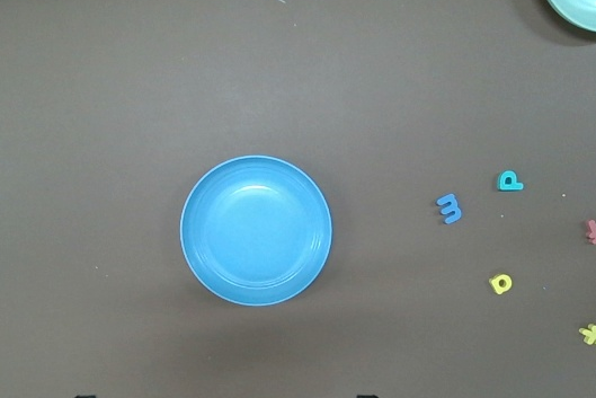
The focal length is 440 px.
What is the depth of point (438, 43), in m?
0.554
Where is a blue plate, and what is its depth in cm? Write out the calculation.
Location: (256, 224)
Edges: (180, 230), (331, 230)
Size in the image = 331 - 180 = 151 px
Real size ≈ 19.6 cm
Distance from the camera = focal length × real size / size in the image = 440 × 19.6 / 151 = 57.1 cm
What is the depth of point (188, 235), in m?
0.574
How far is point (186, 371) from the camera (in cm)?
62.2
